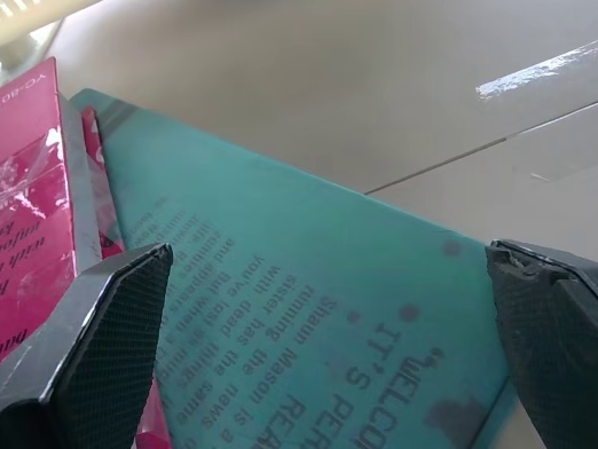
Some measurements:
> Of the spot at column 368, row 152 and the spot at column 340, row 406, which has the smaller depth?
spot at column 340, row 406
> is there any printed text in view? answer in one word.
yes
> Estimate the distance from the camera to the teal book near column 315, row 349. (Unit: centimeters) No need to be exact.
10
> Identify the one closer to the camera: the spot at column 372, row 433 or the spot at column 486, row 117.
spot at column 372, row 433
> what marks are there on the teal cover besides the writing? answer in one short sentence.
it has some dark, splatter-like blotches.
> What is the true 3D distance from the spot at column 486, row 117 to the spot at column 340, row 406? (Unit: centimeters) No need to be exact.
11
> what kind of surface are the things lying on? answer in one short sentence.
they're on a smooth, pale greyish surface with a thin dark seam.
